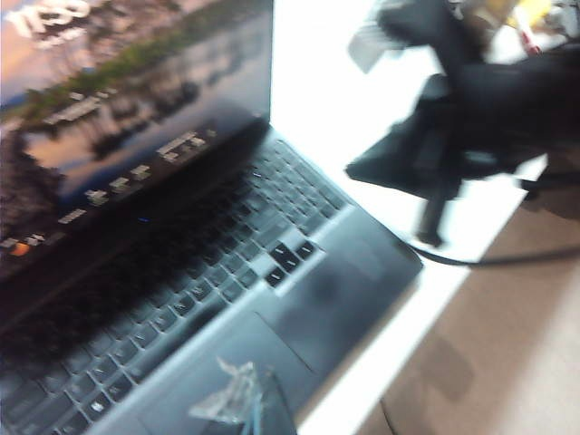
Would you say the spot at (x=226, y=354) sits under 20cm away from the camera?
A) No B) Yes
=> A)
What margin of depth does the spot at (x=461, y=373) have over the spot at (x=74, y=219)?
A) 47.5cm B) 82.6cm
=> B)
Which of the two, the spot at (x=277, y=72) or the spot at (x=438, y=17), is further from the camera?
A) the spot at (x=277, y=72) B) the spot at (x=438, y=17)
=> A)
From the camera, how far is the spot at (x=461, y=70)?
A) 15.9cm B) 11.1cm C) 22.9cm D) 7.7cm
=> C)
